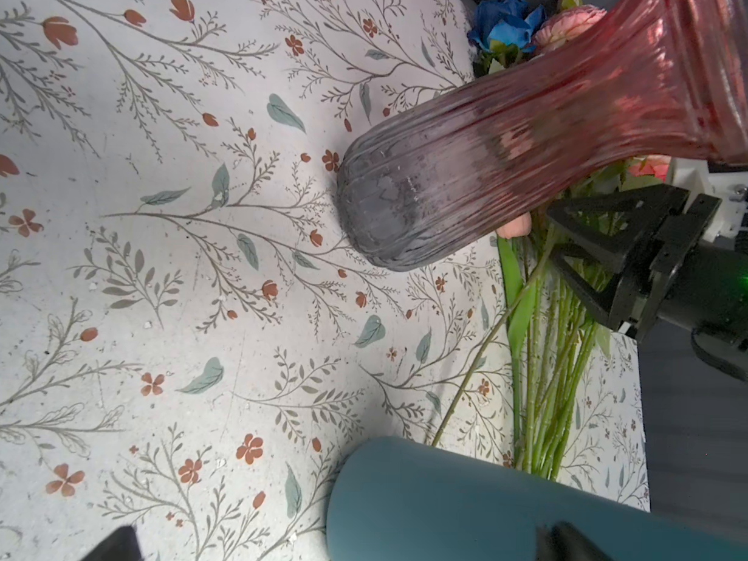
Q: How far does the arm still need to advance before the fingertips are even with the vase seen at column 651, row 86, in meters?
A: 0.118m from the fingertips.
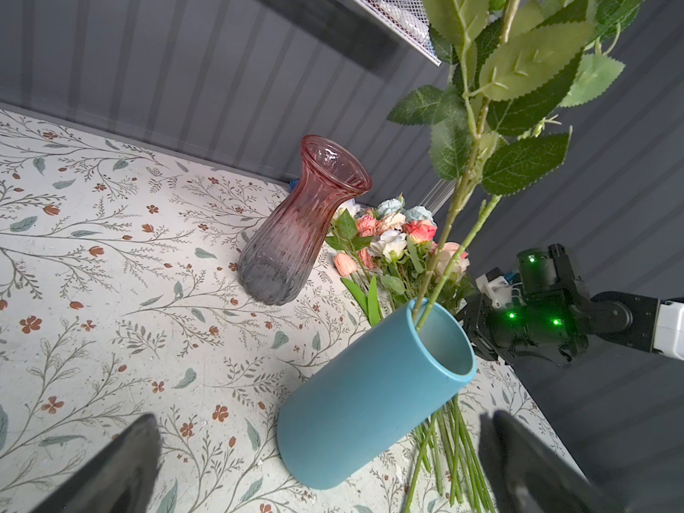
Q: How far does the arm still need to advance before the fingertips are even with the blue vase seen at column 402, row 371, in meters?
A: 0.121m from the fingertips.
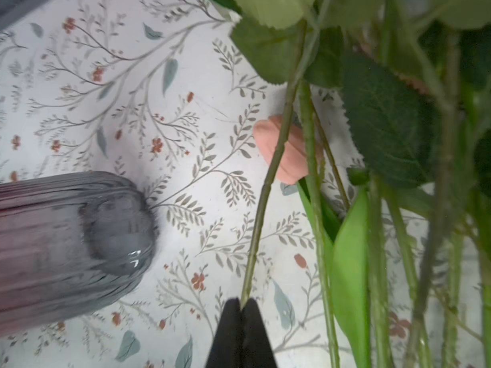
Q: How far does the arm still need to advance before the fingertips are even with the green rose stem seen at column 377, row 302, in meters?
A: 0.034m from the fingertips.
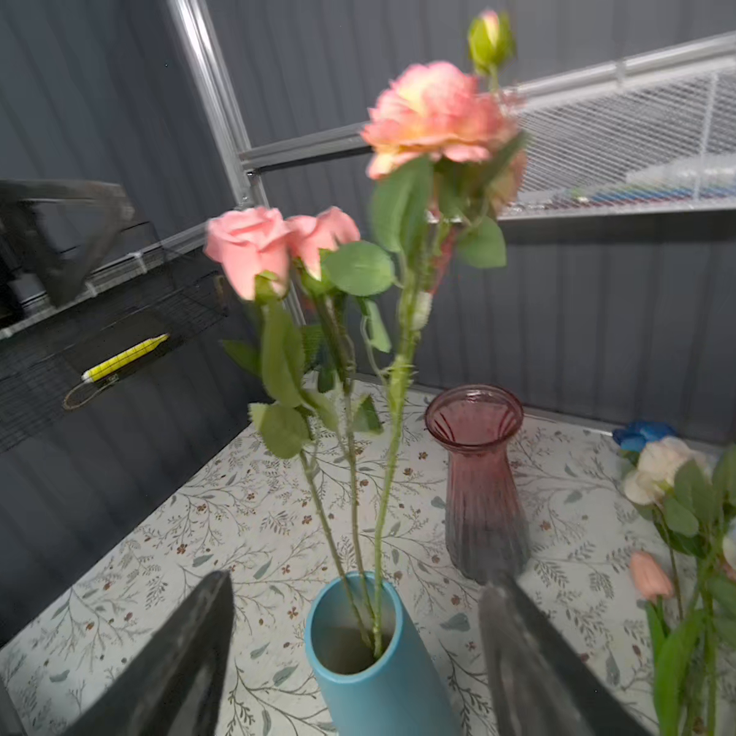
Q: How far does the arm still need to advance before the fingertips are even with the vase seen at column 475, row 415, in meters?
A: 0.317m from the fingertips.
